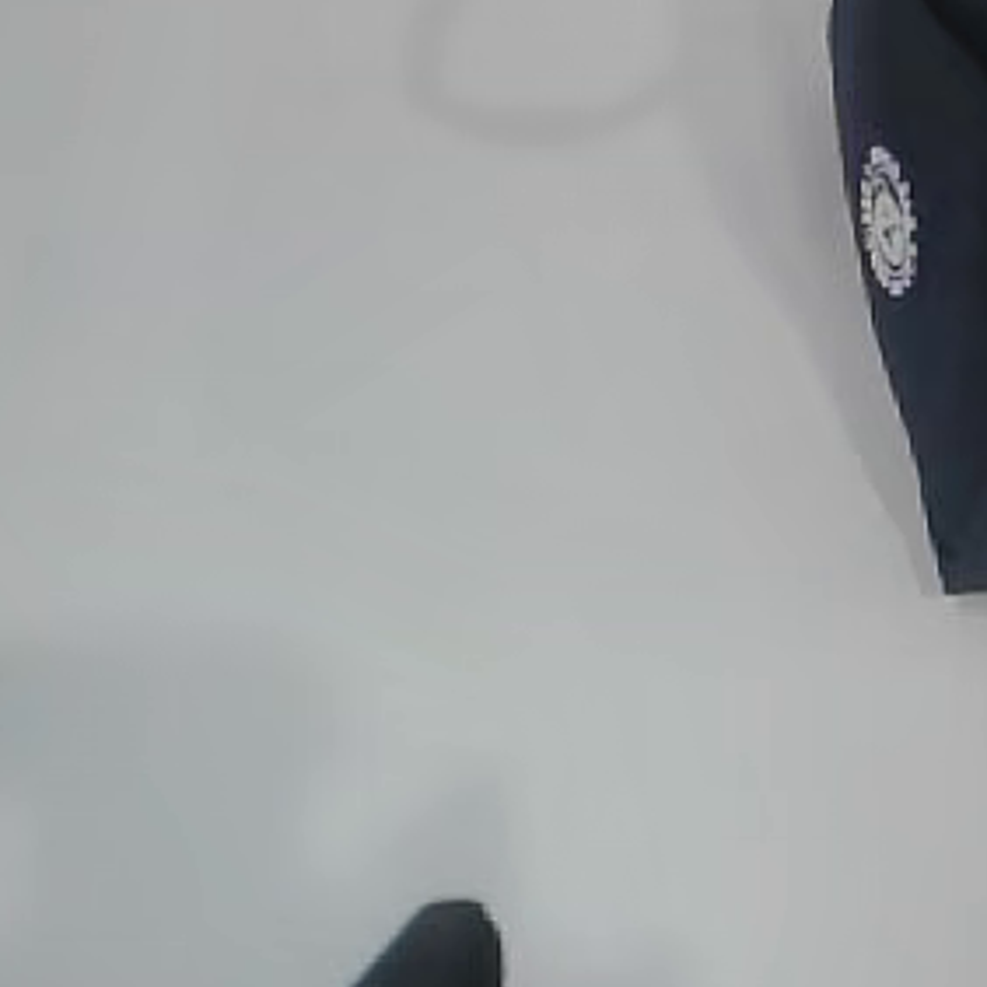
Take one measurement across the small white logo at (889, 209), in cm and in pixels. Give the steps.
Physical size ≈ 3.3 cm
Opposite edges: (889, 155), (889, 295)
Size in pixels = 295 - 155 = 140 px
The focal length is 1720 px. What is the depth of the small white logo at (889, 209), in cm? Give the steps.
Depth = focal length * physical size / size in pixels = 1720 * 3.3 / 140 = 40.5 cm
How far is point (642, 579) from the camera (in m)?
0.424
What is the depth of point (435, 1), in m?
0.571
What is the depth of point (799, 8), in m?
0.552
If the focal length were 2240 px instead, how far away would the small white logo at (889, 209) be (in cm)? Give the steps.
Depth = focal length * physical size / size in pixels = 2240 * 3.3 / 140 = 52.8 cm
